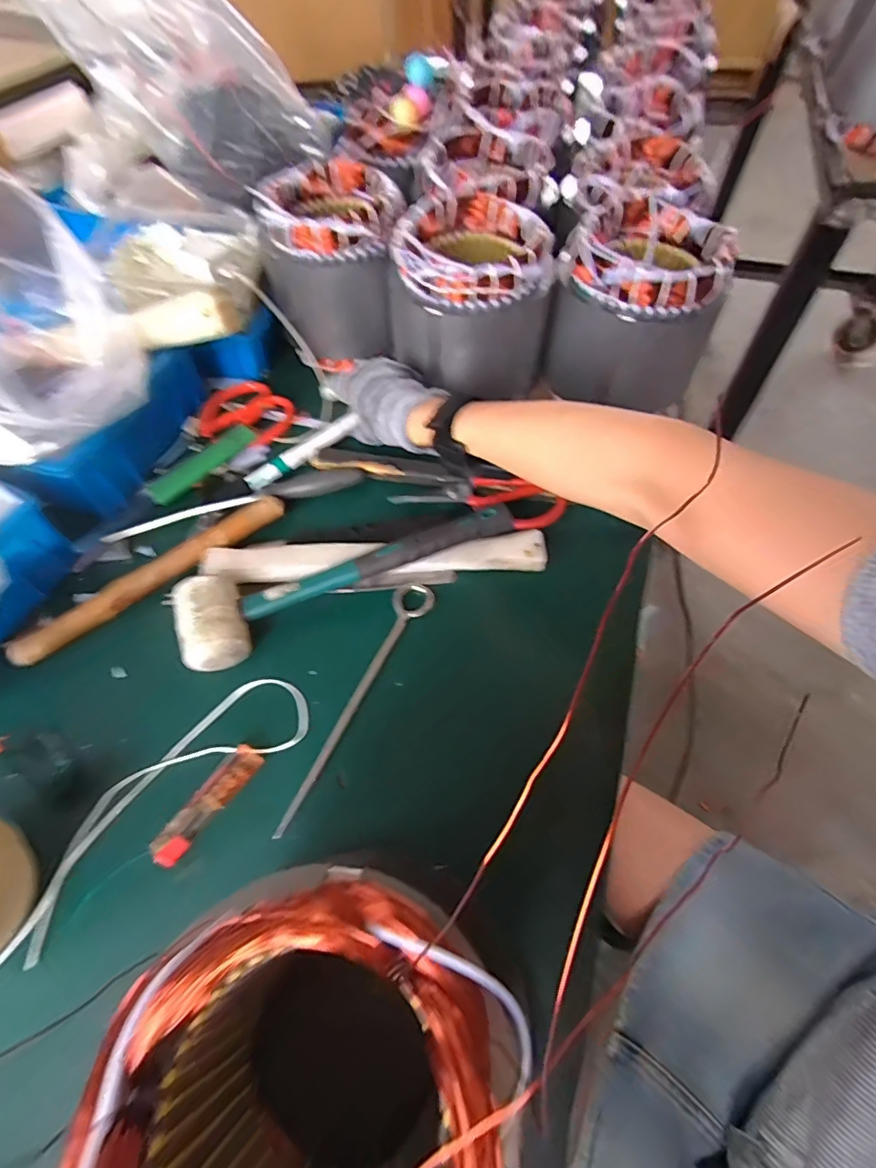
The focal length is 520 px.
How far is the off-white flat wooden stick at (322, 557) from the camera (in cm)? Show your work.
Edge pixels: (199, 568), (546, 550)
True span ≈ 31.0 cm
Span in pixels = √((546 - 199)² + (568 - 550)²) = 347 px
Depth = focal length × true span / span in pixels = 520 × 31.0 / 347 = 46.5 cm
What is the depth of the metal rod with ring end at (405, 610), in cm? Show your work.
Edge pixels: (432, 590), (271, 837)
True span ≈ 23.8 cm
Span in pixels = √((432 - 271)² + (837 - 590)²) = 295 px
Depth = focal length × true span / span in pixels = 520 × 23.8 / 295 = 42.0 cm
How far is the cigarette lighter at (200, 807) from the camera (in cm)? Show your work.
Edge pixels: (255, 749), (154, 864)
True span ≈ 11.0 cm
Span in pixels = √((255 - 154)² + (864 - 749)²) = 153 px
Depth = focal length × true span / span in pixels = 520 × 11.0 / 153 = 37.4 cm
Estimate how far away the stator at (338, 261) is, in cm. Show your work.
Edge pixels: (333, 155), (331, 366)
True span ≈ 23.2 cm
Span in pixels = √((333 - 331)² + (366 - 155)²) = 211 px
Depth = focal length × true span / span in pixels = 520 × 23.2 / 211 = 57.2 cm
